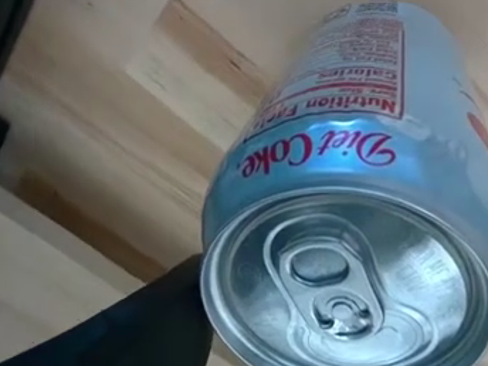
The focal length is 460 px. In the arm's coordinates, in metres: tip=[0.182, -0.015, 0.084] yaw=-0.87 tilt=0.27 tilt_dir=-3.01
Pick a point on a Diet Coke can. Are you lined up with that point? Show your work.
Diet Coke can: at (365, 261)
Where the gripper would land: (352, 274)
Offset right in the image ≈ 0.003 m
Offset up in the image ≈ 0.017 m
Image right, in the arm's axes = (cos(yaw), sin(yaw)) = (cos(-0.87), sin(-0.87)) = (0.645, -0.764)
Image up, in the arm's axes = (-sin(yaw), cos(yaw)) = (0.764, 0.645)
Move = offset right * image right + offset up * image up = 0.003 * (0.645, -0.764) + 0.017 * (0.764, 0.645) = (0.015, 0.009) m
Goal = tip + move = (0.182, -0.015) + (0.015, 0.009) = (0.197, -0.006) m
Distance to move = sqrt(0.015^2 + 0.009^2) = 0.017 m
Lined up (within 0.02 m)? 0.017 < 0.02, so yes
